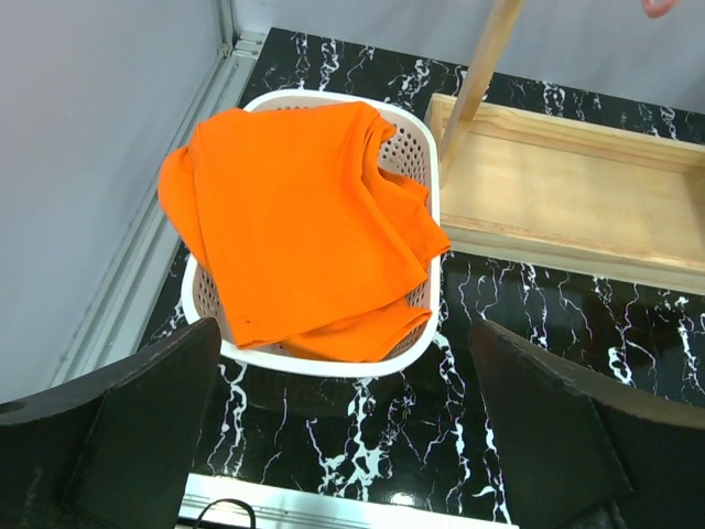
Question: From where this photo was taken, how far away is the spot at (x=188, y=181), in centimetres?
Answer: 42.8 cm

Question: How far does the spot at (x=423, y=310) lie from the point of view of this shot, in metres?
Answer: 0.399 m

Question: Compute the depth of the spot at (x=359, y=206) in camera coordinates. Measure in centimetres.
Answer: 44.0 cm

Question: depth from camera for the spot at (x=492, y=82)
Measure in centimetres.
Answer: 74.7 cm

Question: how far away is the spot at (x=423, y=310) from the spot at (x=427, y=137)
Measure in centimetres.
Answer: 24.1 cm

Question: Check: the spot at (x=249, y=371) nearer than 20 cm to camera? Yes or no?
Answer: No

